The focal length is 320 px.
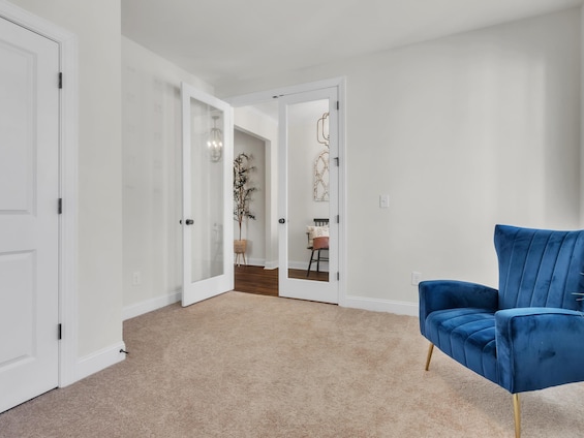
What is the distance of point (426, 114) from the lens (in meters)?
2.97

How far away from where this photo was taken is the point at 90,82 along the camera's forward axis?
2001 mm

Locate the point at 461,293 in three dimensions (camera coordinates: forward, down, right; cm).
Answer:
(194, 46, 105)

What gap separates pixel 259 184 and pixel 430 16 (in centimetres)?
391

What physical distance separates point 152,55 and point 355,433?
3.64 meters

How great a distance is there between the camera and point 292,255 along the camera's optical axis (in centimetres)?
376

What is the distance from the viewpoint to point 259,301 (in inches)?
141

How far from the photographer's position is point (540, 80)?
2541 mm

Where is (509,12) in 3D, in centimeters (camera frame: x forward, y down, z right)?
(252, -167, 176)

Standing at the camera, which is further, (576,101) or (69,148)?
(576,101)

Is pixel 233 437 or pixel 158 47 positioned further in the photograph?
pixel 158 47

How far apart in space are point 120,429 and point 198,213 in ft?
7.99

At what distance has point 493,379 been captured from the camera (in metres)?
1.40

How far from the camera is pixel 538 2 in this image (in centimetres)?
239

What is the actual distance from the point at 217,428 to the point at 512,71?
3.32m

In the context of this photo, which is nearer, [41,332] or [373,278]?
[41,332]

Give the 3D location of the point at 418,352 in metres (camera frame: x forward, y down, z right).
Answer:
(2.22, 0.94, 0.89)

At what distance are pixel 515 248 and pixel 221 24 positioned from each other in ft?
9.35

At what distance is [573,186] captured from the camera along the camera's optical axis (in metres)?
2.45

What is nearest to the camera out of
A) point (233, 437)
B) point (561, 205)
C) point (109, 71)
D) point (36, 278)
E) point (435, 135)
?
point (233, 437)

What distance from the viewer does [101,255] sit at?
2.06 meters

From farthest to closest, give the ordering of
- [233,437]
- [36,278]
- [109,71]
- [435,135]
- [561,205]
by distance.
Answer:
1. [435,135]
2. [561,205]
3. [109,71]
4. [36,278]
5. [233,437]

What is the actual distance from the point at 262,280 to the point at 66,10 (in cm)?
360
